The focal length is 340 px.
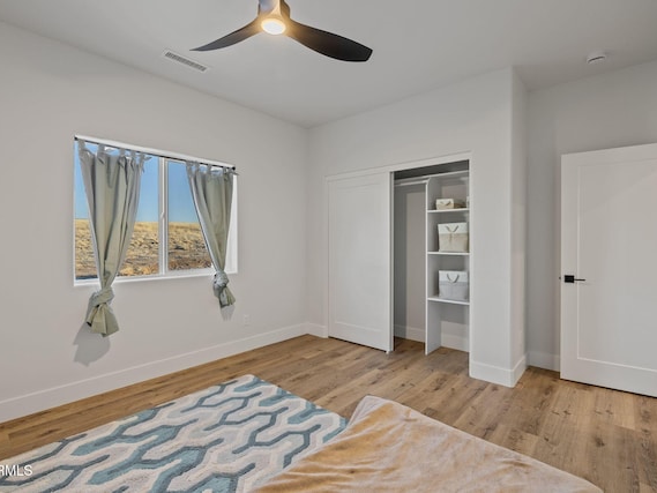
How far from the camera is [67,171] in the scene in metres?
2.66

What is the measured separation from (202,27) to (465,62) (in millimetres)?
2191

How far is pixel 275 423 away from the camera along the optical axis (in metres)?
2.36

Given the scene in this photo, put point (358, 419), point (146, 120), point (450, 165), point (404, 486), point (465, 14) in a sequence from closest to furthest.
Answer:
point (404, 486) → point (358, 419) → point (465, 14) → point (146, 120) → point (450, 165)

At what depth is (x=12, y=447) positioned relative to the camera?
2.07 m

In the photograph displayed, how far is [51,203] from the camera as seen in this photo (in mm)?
2581

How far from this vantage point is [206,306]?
11.7 feet

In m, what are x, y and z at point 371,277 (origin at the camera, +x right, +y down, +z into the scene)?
(0.51, 0.38, 4.15)

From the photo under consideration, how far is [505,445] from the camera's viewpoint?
7.15ft

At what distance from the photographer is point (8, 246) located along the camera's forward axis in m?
2.39

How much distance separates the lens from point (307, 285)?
4739mm

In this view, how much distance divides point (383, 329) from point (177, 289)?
7.64 feet

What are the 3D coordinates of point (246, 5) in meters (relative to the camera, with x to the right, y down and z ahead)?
(-0.55, -1.60, 2.24)

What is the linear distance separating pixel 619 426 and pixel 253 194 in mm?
3815

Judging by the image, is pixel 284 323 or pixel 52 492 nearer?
pixel 52 492

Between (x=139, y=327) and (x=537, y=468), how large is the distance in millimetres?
3099

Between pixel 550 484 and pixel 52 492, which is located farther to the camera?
pixel 52 492

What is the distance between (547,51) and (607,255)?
1804 mm

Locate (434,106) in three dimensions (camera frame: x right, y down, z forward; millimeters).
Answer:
(1085, -1438, 3539)

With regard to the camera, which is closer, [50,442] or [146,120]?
[50,442]

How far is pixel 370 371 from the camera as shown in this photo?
339 cm

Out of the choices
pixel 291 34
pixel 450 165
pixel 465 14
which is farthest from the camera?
pixel 450 165

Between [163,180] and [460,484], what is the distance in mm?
3368
